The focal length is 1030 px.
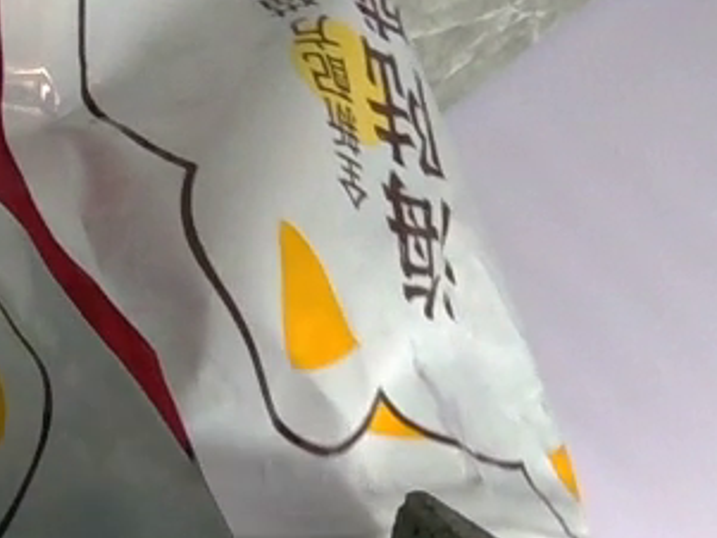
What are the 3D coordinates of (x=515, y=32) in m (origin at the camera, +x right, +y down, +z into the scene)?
(0.116, -0.182, 0.855)

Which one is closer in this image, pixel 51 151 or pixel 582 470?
pixel 51 151

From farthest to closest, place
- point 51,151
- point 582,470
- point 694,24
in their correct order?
point 694,24 → point 582,470 → point 51,151

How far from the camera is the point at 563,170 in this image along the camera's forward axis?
0.901 metres

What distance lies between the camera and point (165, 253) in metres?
0.165

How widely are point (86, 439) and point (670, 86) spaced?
83.5cm

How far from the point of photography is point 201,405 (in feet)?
0.517

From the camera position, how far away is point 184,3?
18.8 cm

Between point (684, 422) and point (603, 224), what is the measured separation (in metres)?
0.169

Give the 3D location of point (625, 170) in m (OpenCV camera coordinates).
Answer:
(0.210, -0.077, 0.897)

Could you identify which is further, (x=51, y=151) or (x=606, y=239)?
(x=606, y=239)

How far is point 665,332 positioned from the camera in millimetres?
855

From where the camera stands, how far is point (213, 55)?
185mm

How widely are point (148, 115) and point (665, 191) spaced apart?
0.765m

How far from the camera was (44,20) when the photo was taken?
176 mm

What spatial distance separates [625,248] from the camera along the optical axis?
87.7cm

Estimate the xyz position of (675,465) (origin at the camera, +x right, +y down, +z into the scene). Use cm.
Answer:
(23.7, 15.2, 82.4)

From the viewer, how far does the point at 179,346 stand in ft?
0.524

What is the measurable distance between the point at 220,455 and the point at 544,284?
0.736 meters

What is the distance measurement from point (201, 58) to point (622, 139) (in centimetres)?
76.3

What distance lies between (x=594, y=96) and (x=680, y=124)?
0.071m

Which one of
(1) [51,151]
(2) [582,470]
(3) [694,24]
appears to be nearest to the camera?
(1) [51,151]
